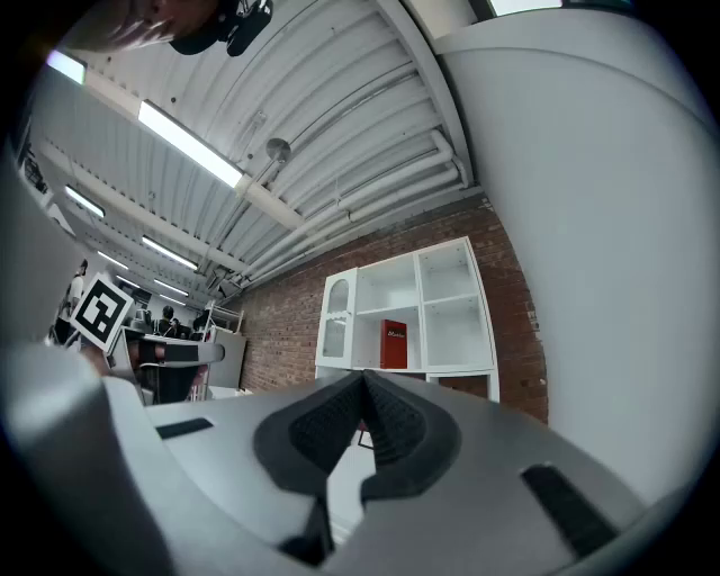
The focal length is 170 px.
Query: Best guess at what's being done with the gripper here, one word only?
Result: Unclear
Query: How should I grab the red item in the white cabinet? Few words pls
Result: Pinch it across its thin side, gently
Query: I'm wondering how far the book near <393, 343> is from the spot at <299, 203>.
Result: About 1.87 m.
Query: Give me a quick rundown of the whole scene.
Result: Fisheye view from behind a gripper with dark fingertips, looking up at a white cabinet with a red book-like item on a shelf. Behind it is a brick wall, under a white ribbed ceiling with pipes and strip lights. On the left there's a square black-and-white marker, with people and equipment further back in the room.
